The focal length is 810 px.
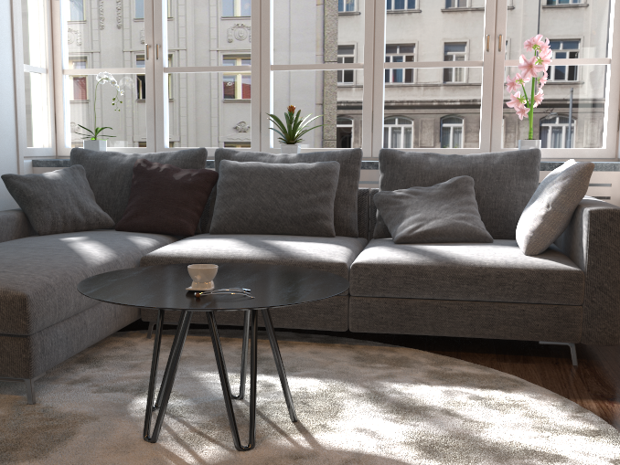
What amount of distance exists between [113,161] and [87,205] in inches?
14.4

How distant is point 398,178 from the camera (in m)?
4.26

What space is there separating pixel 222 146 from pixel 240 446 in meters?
60.7

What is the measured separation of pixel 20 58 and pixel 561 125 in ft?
177

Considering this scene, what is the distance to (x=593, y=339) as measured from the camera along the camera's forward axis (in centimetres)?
335

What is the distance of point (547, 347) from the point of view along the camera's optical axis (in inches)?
145

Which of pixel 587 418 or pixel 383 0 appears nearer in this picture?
pixel 587 418

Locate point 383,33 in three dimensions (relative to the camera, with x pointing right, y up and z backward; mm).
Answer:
(429, 1171, -4842)

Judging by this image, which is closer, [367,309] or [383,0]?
[367,309]

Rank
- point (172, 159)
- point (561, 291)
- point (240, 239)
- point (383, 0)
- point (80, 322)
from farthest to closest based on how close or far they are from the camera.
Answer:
1. point (383, 0)
2. point (172, 159)
3. point (240, 239)
4. point (561, 291)
5. point (80, 322)

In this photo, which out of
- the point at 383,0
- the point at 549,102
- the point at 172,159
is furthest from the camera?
the point at 549,102

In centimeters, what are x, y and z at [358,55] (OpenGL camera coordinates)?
(352, 1291, -5983)

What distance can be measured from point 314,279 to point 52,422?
0.96 metres

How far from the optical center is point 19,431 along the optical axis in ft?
8.06

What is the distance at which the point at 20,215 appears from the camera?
4.13 meters

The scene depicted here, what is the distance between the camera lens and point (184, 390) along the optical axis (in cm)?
290

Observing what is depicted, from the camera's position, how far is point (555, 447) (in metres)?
2.42

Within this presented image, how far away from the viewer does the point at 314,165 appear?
4.26 m

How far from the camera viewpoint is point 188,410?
2688 millimetres

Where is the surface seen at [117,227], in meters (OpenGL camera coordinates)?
(-1.03, 0.02, -4.29)

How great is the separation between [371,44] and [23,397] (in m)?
3.01

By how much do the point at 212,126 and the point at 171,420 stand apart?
60837 millimetres

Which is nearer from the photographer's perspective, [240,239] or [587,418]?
[587,418]
